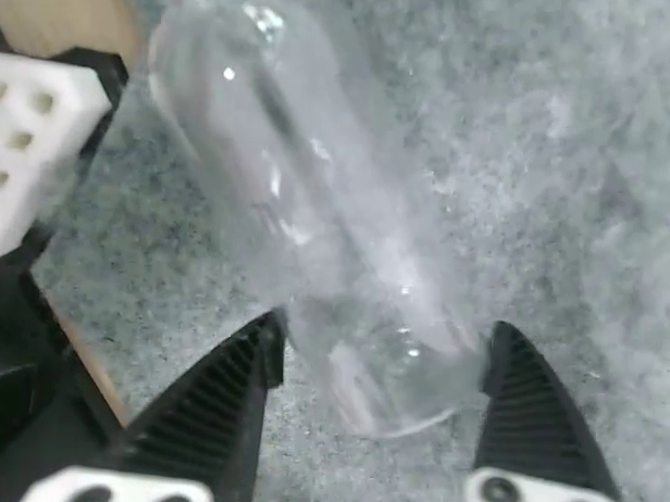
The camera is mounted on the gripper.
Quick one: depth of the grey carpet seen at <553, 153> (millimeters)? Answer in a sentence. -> In camera coordinates, the grey carpet seen at <553, 153> has a depth of 127 millimeters.
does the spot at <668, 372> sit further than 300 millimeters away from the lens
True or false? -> False.
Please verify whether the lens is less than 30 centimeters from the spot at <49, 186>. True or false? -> True.
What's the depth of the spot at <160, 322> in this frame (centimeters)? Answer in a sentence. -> The spot at <160, 322> is at a depth of 14.3 centimeters.
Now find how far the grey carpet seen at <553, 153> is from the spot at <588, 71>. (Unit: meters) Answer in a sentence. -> A straight line from the spot at <588, 71> to the grey carpet seen at <553, 153> would be 0.021 meters long.
